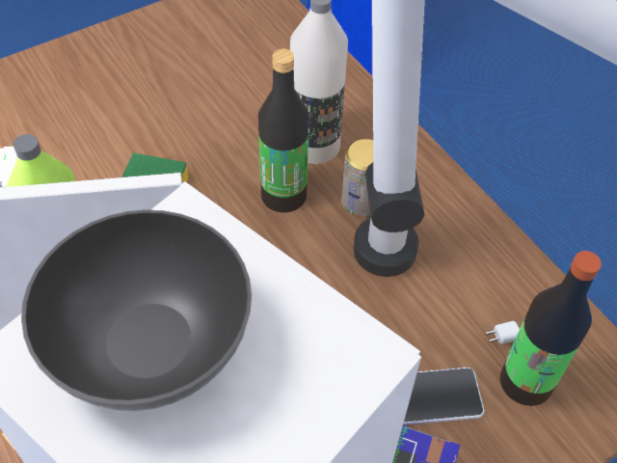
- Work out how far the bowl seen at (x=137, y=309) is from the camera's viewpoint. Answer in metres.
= 0.66
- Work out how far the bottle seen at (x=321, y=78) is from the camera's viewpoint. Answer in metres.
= 1.26
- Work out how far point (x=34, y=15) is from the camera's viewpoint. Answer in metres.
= 2.58
